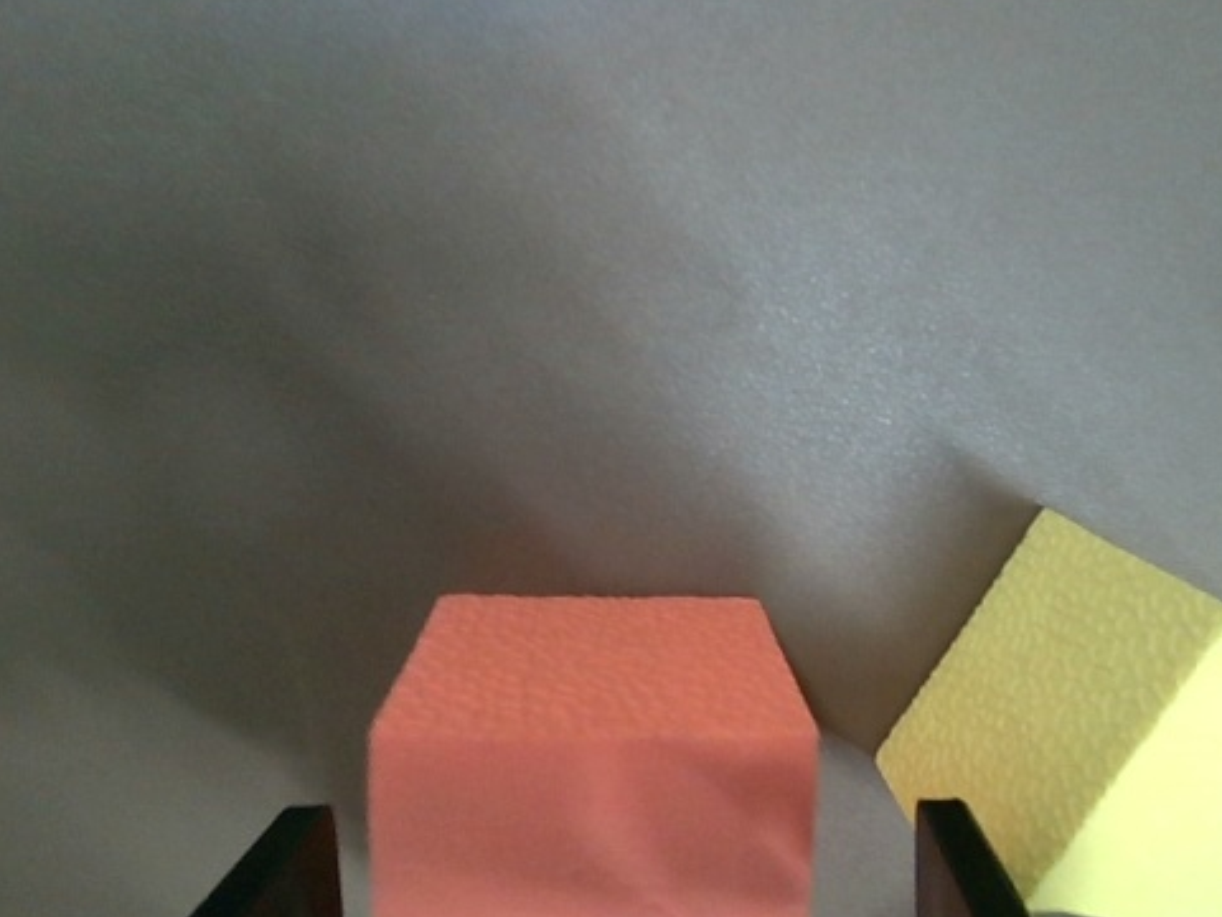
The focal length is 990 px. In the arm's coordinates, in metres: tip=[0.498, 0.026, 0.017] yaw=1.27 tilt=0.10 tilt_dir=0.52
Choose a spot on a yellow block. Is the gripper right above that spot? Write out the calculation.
Yellow block: at (1172, 773)
Going straight down, the gripper lands at: (629, 816)
Gap right in the picture ≈ 0.073 m
Gap up in the picture ≈ 0.022 m
Picture right, in the arm's axes = (cos(yaw), sin(yaw)) = (cos(1.27), sin(1.27)) = (0.296, 0.955)
Picture up, in the arm's axes = (-sin(yaw), cos(yaw)) = (-0.955, 0.296)
Move = gap right * picture right + gap up * picture up = 0.073 * (0.296, 0.955) + 0.022 * (-0.955, 0.296) = (0.001, 0.076) m
Goal = tip + move = (0.498, 0.026) + (0.001, 0.076) = (0.499, 0.102) m
Distance to move = sqrt(0.001^2 + 0.076^2) = 0.076 m
Lined up (within 0.02 m)? 0.076 >= 0.02, so no
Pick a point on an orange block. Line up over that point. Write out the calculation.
Orange block: at (595, 765)
Going straight down, the gripper lands at: (629, 816)
Gap right in the picture ≈ -0.004 m
Gap up in the picture ≈ 0.027 m
Picture right, in the arm's axes = (cos(yaw), sin(yaw)) = (cos(1.27), sin(1.27)) = (0.296, 0.955)
Picture up, in the arm's axes = (-sin(yaw), cos(yaw)) = (-0.955, 0.296)
Move = gap right * picture right + gap up * picture up = -0.004 * (0.296, 0.955) + 0.027 * (-0.955, 0.296) = (-0.027, 0.004) m
Goal = tip + move = (0.498, 0.026) + (-0.027, 0.004) = (0.471, 0.030) m
Distance to move = sqrt((-0.027)^2 + 0.004^2) = 0.027 m
Lined up before the move (within 0.02 m)? 0.027 >= 0.02, so no
